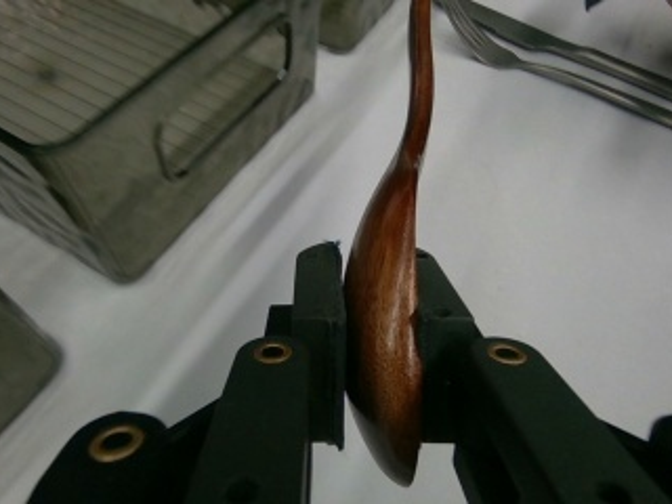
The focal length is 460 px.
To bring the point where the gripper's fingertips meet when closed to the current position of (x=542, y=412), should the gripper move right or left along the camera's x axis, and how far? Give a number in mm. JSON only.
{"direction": "right", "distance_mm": 20}

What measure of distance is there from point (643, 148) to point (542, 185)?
72mm

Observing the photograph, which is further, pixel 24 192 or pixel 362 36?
pixel 362 36

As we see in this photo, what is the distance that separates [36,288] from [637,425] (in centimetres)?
23.7

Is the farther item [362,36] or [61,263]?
[362,36]

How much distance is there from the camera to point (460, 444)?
0.243 feet

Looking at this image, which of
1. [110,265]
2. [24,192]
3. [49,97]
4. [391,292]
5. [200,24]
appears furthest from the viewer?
[200,24]

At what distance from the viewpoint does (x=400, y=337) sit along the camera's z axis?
0.08 metres

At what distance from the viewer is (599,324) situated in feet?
0.63

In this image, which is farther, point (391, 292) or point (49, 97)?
point (49, 97)

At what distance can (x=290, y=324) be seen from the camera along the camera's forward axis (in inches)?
3.25

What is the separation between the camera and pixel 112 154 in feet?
0.44

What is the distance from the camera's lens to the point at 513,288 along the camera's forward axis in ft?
0.65

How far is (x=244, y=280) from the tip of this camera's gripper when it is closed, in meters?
0.09

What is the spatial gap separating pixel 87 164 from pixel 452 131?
0.602 ft

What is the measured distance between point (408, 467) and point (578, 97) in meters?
0.27

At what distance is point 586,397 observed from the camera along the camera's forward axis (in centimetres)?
17.6

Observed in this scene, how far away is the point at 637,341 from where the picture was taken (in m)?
0.19

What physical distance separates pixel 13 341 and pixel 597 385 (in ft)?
0.67

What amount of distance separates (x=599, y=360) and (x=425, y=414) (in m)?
0.14

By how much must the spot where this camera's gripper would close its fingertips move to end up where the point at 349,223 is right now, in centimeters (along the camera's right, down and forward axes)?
(0.0, -2.0, 9.5)

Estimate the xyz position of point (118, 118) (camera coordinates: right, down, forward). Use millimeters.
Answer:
(-63, -38, 129)

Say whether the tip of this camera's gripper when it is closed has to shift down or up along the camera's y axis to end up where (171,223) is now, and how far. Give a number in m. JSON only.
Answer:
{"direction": "up", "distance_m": 0.019}

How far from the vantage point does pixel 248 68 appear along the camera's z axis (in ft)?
0.60

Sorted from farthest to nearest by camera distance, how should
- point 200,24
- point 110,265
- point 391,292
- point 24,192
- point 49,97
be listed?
1. point 200,24
2. point 49,97
3. point 110,265
4. point 24,192
5. point 391,292

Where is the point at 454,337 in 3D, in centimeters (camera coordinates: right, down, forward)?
(2.0, 1.4, 7.7)

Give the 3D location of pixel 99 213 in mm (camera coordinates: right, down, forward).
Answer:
(-77, -13, 145)
